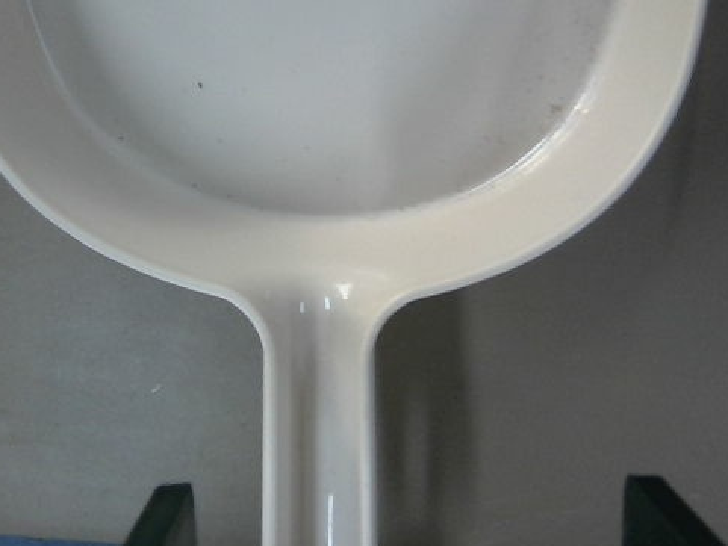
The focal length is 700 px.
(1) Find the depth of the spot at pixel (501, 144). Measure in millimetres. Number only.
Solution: 234
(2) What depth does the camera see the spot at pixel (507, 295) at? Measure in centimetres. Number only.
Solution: 25
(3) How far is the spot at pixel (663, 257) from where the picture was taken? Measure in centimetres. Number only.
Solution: 25
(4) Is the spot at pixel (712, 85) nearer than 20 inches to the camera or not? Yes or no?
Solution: yes
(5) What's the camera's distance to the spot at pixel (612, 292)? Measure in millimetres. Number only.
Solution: 248
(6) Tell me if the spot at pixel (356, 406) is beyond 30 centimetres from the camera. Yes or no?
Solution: no
